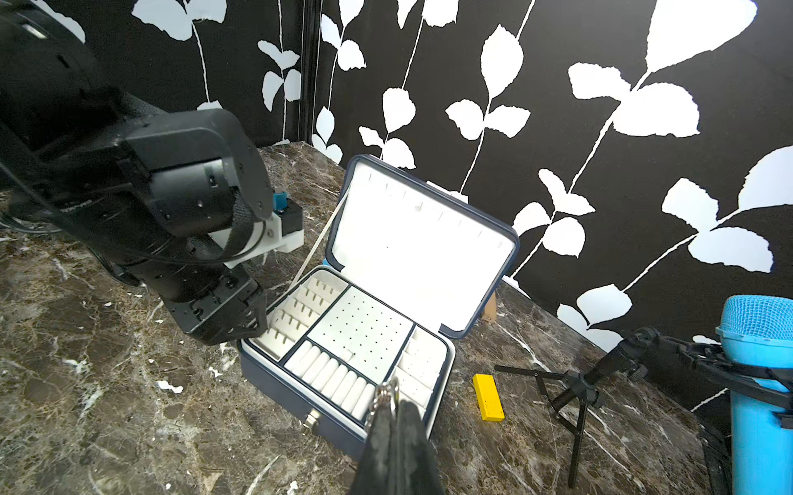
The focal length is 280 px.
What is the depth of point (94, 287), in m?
0.38
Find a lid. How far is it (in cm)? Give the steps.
Position in the image: (428, 253)
Opposite edges: (339, 211), (494, 290)
Span in pixels = sqrt((494 - 339)**2 + (290 - 211)**2) = 174 px
Physical span ~ 23.3 cm
Depth = focal length * physical span / span in pixels = 280 * 23.3 / 174 = 37.5 cm
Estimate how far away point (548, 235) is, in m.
0.56
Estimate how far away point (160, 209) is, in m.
0.15
